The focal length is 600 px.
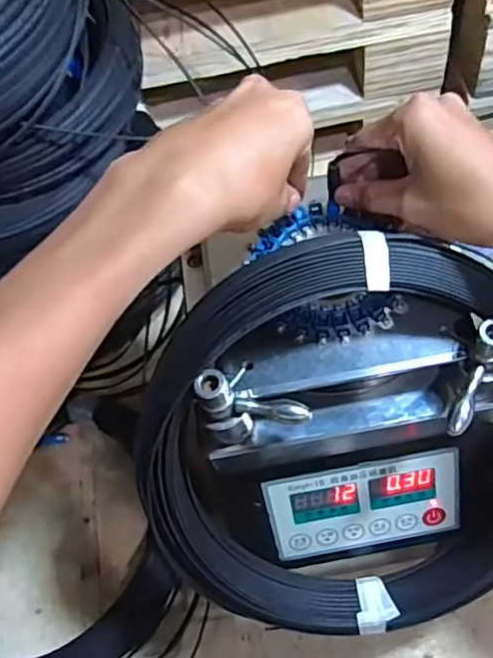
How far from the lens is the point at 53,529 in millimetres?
638

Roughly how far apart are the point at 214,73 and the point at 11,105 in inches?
15.50

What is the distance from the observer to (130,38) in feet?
1.995

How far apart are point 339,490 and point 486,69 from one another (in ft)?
2.310

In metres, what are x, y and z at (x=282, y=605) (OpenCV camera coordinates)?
(0.027, 0.209, 0.428)

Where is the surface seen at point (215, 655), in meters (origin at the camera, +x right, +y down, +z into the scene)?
(-0.030, 0.313, 0.544)

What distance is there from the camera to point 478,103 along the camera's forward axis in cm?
94.0

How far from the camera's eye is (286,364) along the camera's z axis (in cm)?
39.1

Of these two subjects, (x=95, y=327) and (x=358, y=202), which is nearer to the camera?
(x=95, y=327)

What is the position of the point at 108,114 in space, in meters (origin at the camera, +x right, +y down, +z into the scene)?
(-0.116, -0.182, 0.581)

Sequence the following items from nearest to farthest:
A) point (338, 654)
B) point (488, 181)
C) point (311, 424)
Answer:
point (488, 181)
point (311, 424)
point (338, 654)

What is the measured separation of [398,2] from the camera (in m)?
0.817

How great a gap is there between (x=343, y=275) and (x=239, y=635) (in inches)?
15.12

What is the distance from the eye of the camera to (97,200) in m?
0.292

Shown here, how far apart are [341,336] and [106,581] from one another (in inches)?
15.19

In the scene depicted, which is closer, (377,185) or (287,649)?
(377,185)

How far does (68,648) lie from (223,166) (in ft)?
1.540

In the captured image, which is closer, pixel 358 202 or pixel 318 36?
pixel 358 202

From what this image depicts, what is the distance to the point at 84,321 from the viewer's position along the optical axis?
0.264 meters

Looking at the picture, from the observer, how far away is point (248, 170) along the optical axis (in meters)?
0.308

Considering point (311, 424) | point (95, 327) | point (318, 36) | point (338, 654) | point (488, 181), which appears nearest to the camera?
point (95, 327)

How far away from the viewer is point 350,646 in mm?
525

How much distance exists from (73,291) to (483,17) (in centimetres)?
79.0
